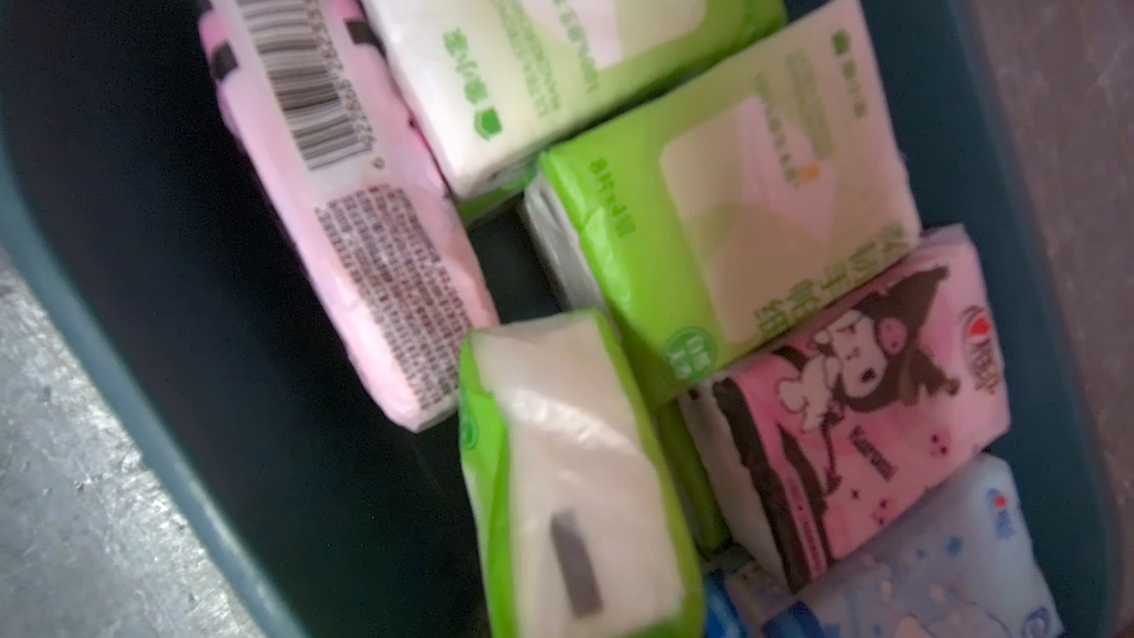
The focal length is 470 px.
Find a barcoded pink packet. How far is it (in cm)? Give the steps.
Position in the image: (316, 115)
Edges: (279, 218), (426, 148)
Apparent span = sqrt((426 - 279)^2 + (218 - 148)^2) = 163 px
Real span ≈ 2.6 cm
Distance from the camera = focal length * real span / apparent span = 470 * 2.6 / 163 = 7.5 cm
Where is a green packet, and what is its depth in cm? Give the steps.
Position in the image: (717, 211)
Edges: (678, 88), (802, 320)
Apparent span = sqrt((802 - 678)^2 + (320 - 88)^2) = 263 px
Real span ≈ 5.0 cm
Distance from the camera = focal length * real span / apparent span = 470 * 5.0 / 263 = 8.9 cm
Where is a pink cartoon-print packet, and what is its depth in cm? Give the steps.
Position in the image: (857, 413)
Edges: (721, 506), (993, 323)
Apparent span = sqrt((993 - 721)^2 + (506 - 323)^2) = 328 px
Real span ≈ 7.6 cm
Distance from the camera = focal length * real span / apparent span = 470 * 7.6 / 328 = 10.9 cm
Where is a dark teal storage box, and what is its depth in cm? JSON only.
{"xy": [325, 503], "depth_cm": 9.6}
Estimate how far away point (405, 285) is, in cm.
8.2
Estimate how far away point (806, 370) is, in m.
0.099
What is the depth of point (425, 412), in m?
0.083
